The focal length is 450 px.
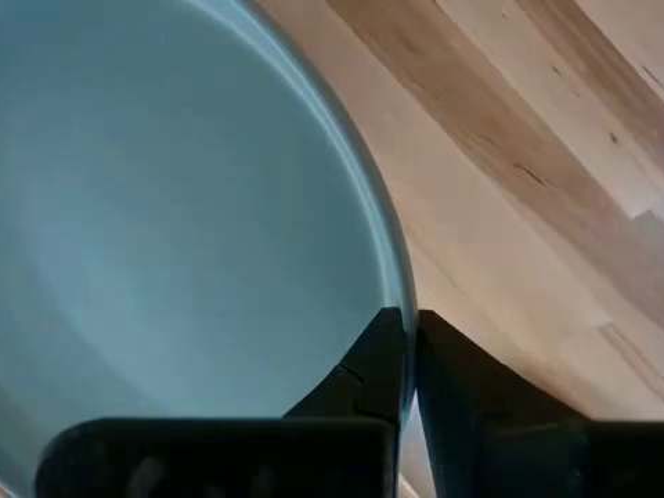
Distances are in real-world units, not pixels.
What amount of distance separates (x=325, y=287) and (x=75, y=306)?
0.096 m

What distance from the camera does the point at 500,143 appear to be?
0.242 m

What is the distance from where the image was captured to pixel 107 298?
15.4 centimetres

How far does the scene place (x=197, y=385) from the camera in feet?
0.487

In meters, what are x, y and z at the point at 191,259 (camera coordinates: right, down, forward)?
(-0.041, 0.003, 0.136)

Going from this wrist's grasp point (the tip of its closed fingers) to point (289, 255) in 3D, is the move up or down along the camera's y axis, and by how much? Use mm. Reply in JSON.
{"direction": "up", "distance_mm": 18}

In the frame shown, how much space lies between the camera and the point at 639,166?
8.20 inches

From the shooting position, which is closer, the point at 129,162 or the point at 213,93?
the point at 213,93

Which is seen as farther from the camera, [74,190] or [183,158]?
[74,190]

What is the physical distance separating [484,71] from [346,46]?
0.085 m

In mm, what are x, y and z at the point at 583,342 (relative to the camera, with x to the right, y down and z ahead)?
(158, 59, 267)

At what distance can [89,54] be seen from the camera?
0.124m

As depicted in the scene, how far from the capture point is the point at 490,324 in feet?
0.984

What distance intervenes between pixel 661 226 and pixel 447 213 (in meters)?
0.117

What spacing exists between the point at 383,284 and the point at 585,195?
178mm

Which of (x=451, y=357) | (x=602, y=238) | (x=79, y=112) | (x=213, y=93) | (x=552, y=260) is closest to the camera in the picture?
(x=451, y=357)

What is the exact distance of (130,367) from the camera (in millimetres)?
158

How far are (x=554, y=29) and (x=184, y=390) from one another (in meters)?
0.222

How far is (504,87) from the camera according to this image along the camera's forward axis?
0.748 feet

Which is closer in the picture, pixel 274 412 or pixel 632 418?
pixel 274 412

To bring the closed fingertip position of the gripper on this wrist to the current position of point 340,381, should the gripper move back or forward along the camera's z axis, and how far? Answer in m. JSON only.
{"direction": "back", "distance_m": 0.039}

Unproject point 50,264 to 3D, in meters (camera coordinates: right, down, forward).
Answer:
(-0.094, 0.005, 0.158)

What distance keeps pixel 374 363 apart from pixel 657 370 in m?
0.261

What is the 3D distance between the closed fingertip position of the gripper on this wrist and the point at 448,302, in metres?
0.213

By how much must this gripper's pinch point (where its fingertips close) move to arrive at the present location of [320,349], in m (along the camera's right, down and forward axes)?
(-0.023, 0.007, 0.015)

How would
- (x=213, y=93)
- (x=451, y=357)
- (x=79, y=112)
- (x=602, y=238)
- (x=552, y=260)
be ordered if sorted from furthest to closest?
(x=552, y=260) → (x=602, y=238) → (x=79, y=112) → (x=213, y=93) → (x=451, y=357)

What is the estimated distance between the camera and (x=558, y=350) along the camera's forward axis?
27.9 centimetres
